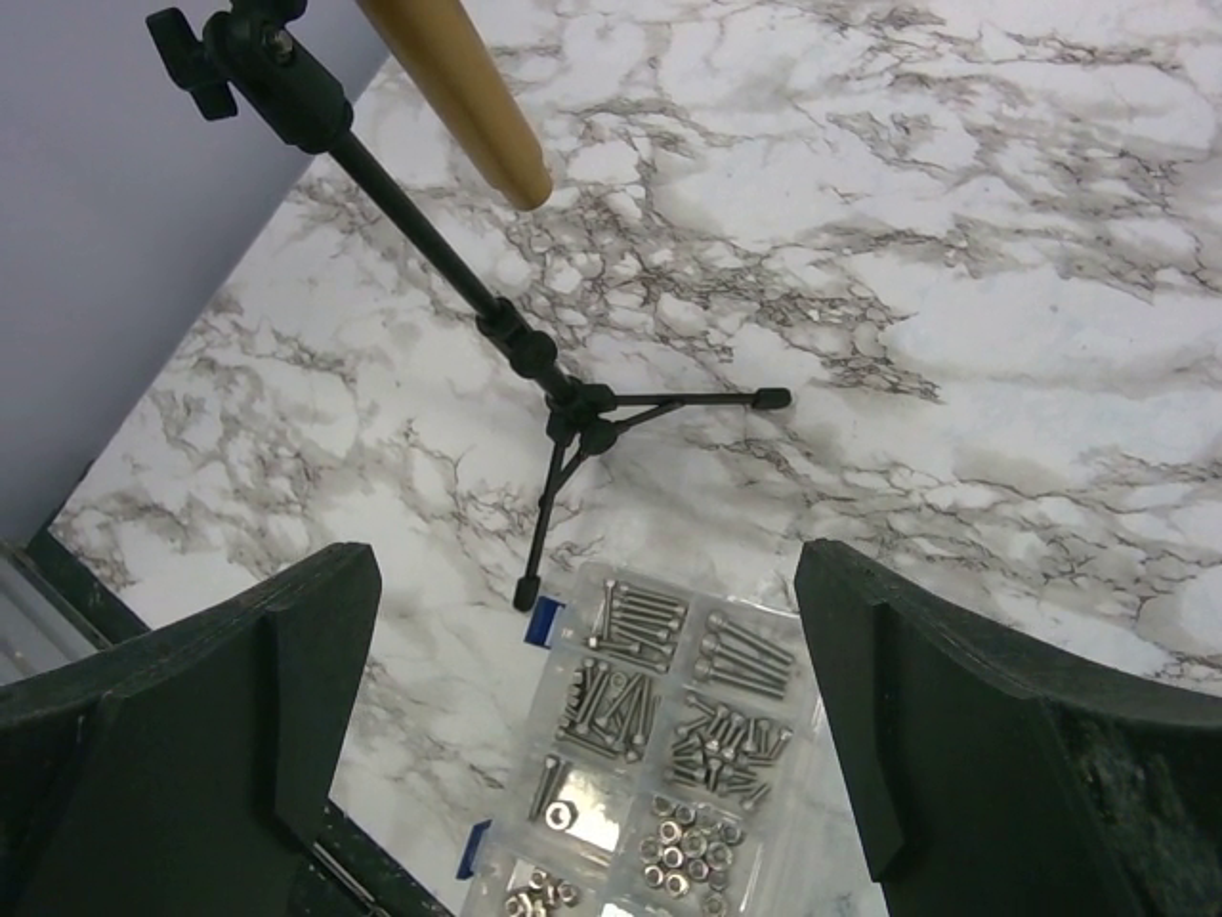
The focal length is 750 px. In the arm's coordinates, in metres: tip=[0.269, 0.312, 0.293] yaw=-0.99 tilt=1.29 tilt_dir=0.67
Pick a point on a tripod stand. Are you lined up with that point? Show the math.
Tripod stand: at (249, 48)
Spot straight below the gripper: (758, 698)
Offset right in the image ≈ -0.083 m
Offset up in the image ≈ 0.137 m
Image right, in the arm's axes = (cos(yaw), sin(yaw)) = (cos(-0.99), sin(-0.99)) = (0.549, -0.836)
Image up, in the arm's axes = (-sin(yaw), cos(yaw)) = (0.836, 0.549)
Move = offset right · image right + offset up · image up = -0.083 · (0.549, -0.836) + 0.137 · (0.836, 0.549) = (0.069, 0.145) m
New position = tip + move = (0.269, 0.312) + (0.069, 0.145) = (0.338, 0.457) m
Distance to move = √(0.069² + 0.145²) = 0.161 m
Lined up (within 0.02 m)? 0.161 ≥ 0.02, so no
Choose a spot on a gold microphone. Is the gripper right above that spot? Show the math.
Gold microphone: at (430, 37)
Spot straight below the gripper: (758, 698)
Offset right in the image ≈ -0.067 m
Offset up in the image ≈ 0.203 m
Image right, in the arm's axes = (cos(yaw), sin(yaw)) = (cos(-0.99), sin(-0.99)) = (0.549, -0.836)
Image up, in the arm's axes = (-sin(yaw), cos(yaw)) = (0.836, 0.549)
Move = offset right · image right + offset up · image up = -0.067 · (0.549, -0.836) + 0.203 · (0.836, 0.549) = (0.133, 0.167) m
New position = tip + move = (0.269, 0.312) + (0.133, 0.167) = (0.402, 0.479) m
Distance to move = √(0.133² + 0.167²) = 0.213 m
Lined up (within 0.02 m)? 0.213 ≥ 0.02, so no
